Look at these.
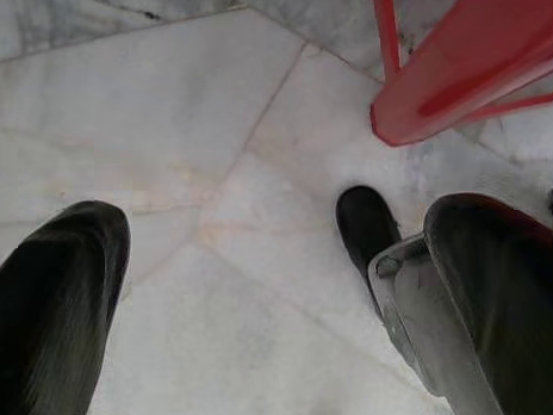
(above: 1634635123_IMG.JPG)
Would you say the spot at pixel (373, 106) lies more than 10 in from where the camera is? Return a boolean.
true

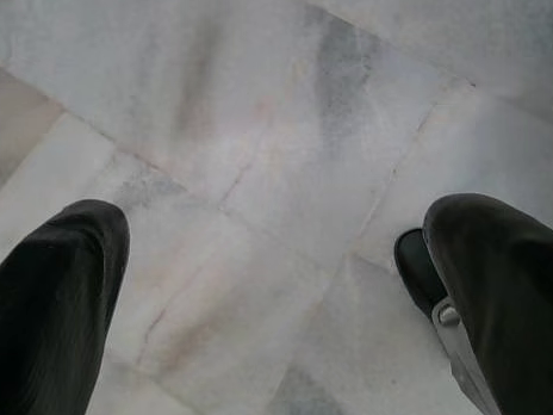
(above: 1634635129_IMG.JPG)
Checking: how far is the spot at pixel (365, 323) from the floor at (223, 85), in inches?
15.6 in

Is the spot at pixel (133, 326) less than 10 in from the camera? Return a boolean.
false

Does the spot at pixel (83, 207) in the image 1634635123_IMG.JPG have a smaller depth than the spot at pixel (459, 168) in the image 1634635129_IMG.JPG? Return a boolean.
true

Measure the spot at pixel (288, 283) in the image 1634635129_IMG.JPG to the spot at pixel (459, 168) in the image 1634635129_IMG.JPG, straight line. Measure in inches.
11.0 in

